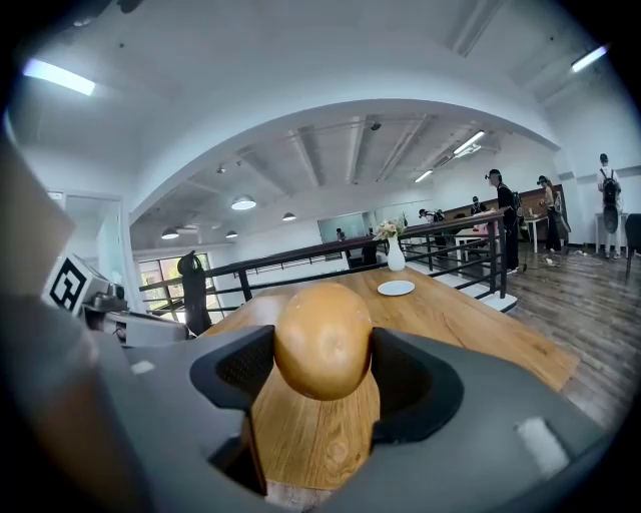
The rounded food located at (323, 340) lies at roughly 3.0 inches from the camera.
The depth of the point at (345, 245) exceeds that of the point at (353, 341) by 40.2 inches.
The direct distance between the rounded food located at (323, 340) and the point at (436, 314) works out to 17.2 inches.
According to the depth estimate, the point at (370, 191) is 229.9 inches from the camera.
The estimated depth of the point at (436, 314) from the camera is 13.8 inches.
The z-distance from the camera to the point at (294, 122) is 43.3 inches.
